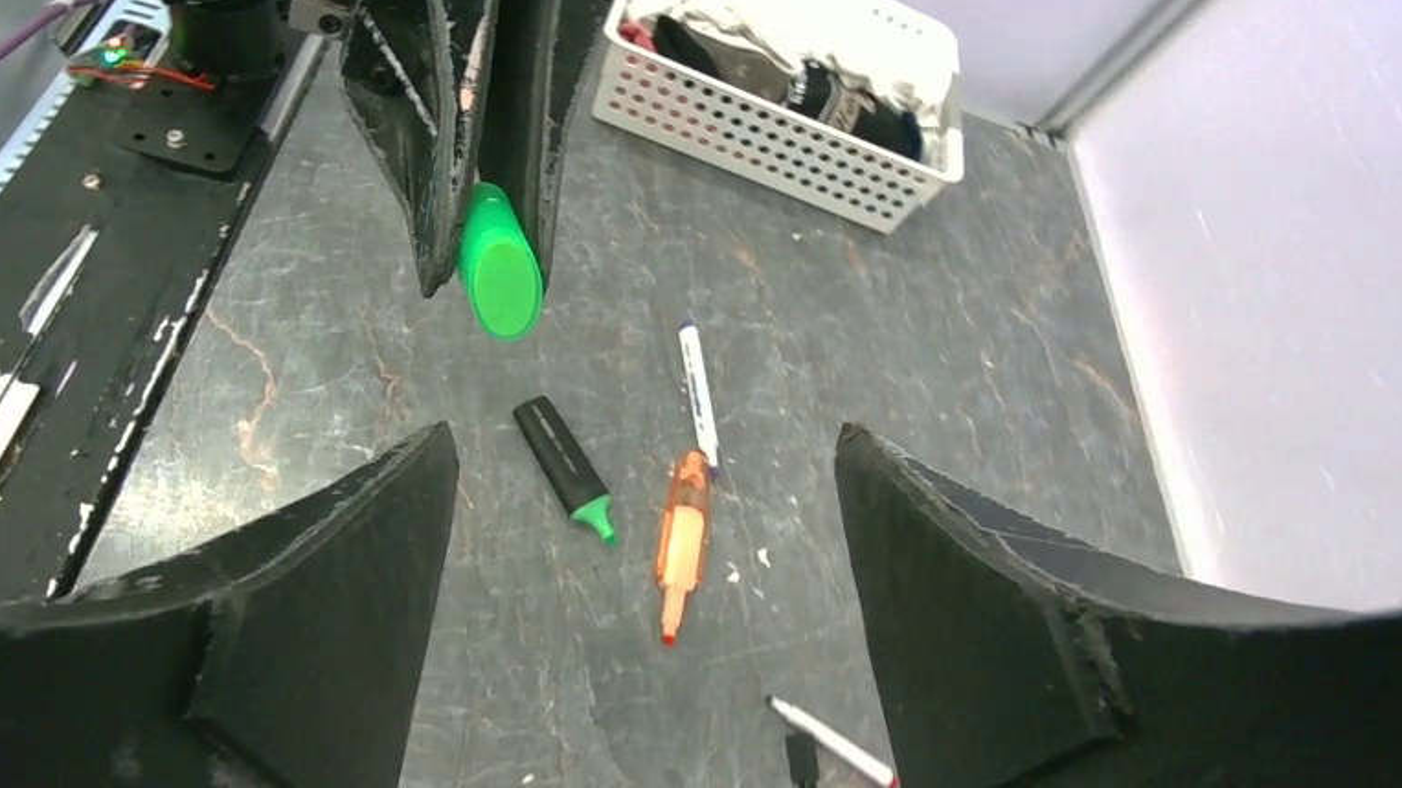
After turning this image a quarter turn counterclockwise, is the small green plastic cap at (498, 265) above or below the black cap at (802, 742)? below
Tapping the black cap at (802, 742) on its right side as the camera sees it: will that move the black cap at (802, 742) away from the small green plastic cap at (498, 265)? no
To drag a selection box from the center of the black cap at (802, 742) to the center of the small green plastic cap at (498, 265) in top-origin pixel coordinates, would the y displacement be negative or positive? negative
